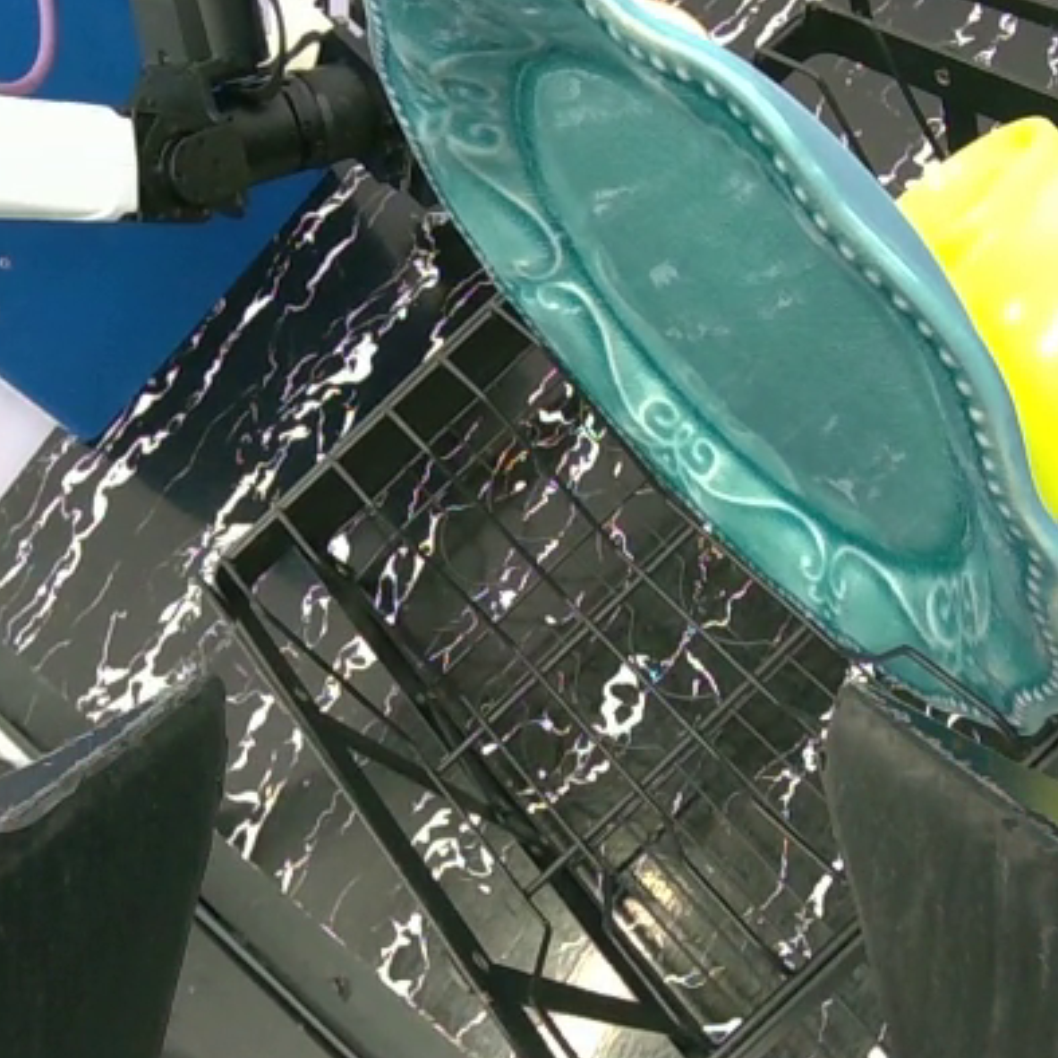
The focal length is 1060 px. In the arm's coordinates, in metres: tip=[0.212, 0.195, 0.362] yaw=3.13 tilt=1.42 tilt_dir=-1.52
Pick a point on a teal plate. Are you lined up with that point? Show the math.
Teal plate: pixel (734, 288)
Spot straight below the gripper: (862, 1016)
Error right in the picture ≈ 0.035 m, ignoring height (the point only appears left of the landing spot because of the viewpoint)
Error up in the picture ≈ 0.096 m
Picture right, in the arm's axes = (cos(yaw), sin(yaw)) = (cos(3.13), sin(3.13)) = (-1.000, 0.012)
Picture up, in the arm's axes = (-sin(yaw), cos(yaw)) = (-0.012, -1.000)
Move = error right × picture right + error up × picture up = 0.035 × (-1.000, 0.012) + 0.096 × (-0.012, -1.000) = (-0.036, -0.096) m
Goal = tip + move = (0.212, 0.195) + (-0.036, -0.096) = (0.176, 0.099) m
Distance to move = √((-0.036)² + (-0.096)²) = 0.103 m
Lined up (within 0.02 m)? 0.103 ≥ 0.02, so no
